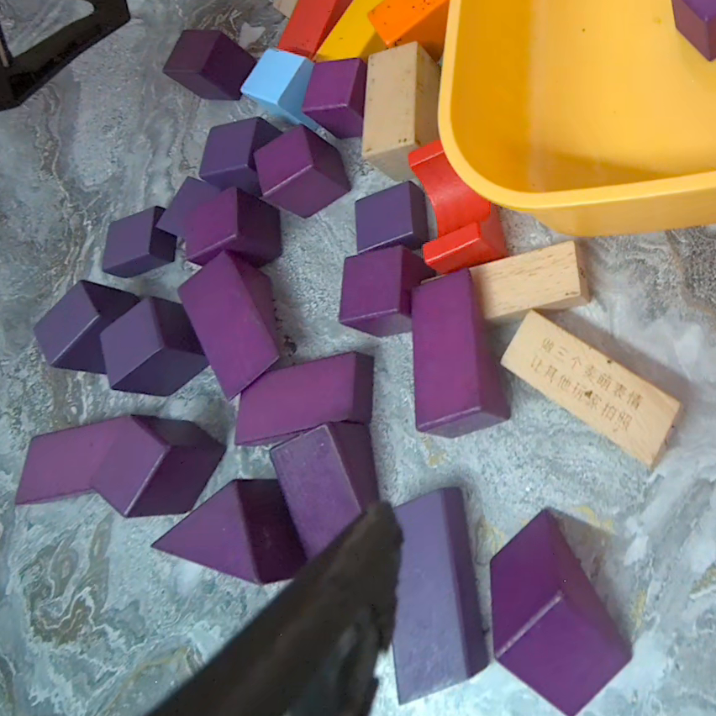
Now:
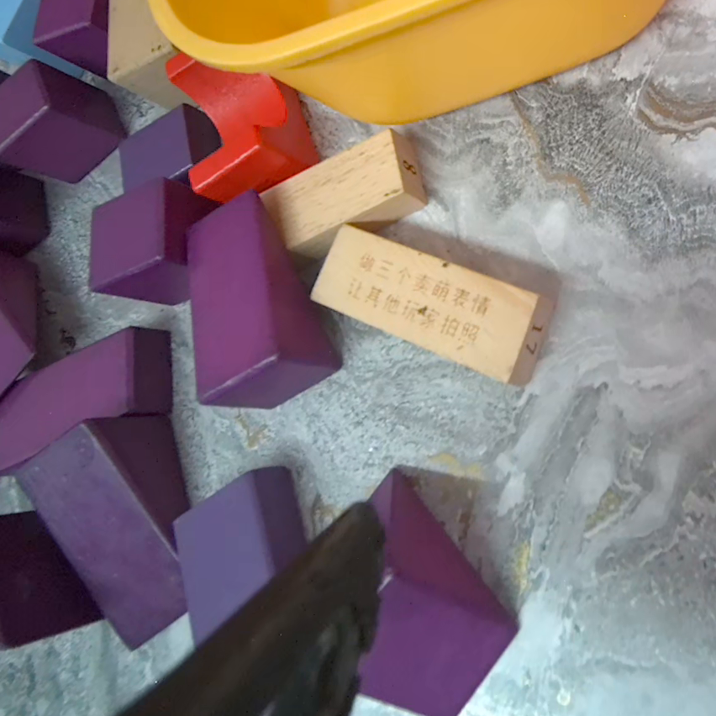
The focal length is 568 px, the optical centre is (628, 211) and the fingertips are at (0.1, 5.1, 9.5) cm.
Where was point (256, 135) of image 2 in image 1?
[476, 229]
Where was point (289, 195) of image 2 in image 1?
[489, 276]
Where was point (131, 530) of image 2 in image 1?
[344, 513]
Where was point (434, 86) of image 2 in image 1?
[614, 218]
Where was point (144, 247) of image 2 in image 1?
[385, 299]
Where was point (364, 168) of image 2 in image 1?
[550, 268]
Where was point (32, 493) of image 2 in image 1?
[278, 468]
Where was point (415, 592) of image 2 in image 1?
[569, 612]
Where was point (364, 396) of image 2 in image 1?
[525, 445]
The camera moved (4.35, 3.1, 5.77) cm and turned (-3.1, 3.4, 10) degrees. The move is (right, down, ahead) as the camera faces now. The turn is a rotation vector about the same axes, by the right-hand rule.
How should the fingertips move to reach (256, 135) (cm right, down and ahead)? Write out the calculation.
Match in image 1: (476, 229)
Lens distortion: small
Corrected for the turn = (476, 229) rotated by (3.1, -3.4, -10) degrees = (443, 228)
Shift in x = 443 - 256 = 187 px
Pixels from centre = 443 - 628 = -185 px
Depth = (focal length * move right - pixels from centre * move ahead) / shift = (568 * 4.35 - (-185) * 5.77) / 187 = (2470.8 - (-1067.45)) / 187 = 3538.25 / 187 = 18.9 cm
Right of the camera = (x - centre x) * depth / focal length = (256 - 628) * 18.9 / 568 = -12.4 cm
Down from the camera = (y - centre y) * depth / focal length = (135 - 211) * 18.9 / 568 = -2.5 cm
From the fingertips = (right, down, depth) - fingertips = (-12.4, -2.5, 18.9) - (0.1, 5.1, 9.5) = (-12.5, -7.6, 9.4) cm
Would the fingertips close on that exact spot? no
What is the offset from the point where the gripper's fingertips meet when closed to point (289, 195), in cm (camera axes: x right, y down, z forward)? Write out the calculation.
Match in image 1: (489, 276)
Lens distortion: small
Corrected for the turn = (489, 276) rotated by (3.1, -3.4, -10) degrees = (465, 272)
Shift in x = 465 - 289 = 176 px
Pixels from centre = 465 - 628 = -163 px
Depth = (focal length * move right - pixels from centre * move ahead) / shift = (568 * 4.35 - (-163) * 5.77) / 176 = (2470.8 - (-940.51)) / 176 = 3411.31 / 176 = 19.4 cm
Right of the camera = (x - centre x) * depth / focal length = (289 - 628) * 19.4 / 568 = -11.6 cm
Down from the camera = (y - centre y) * depth / focal length = (195 - 211) * 19.4 / 568 = -0.5 cm
From the fingertips = (right, down, depth) - fingertips = (-11.6, -0.5, 19.4) - (0.1, 5.1, 9.5) = (-11.7, -5.6, 9.9) cm
Would the fingertips close on that exact spot? no
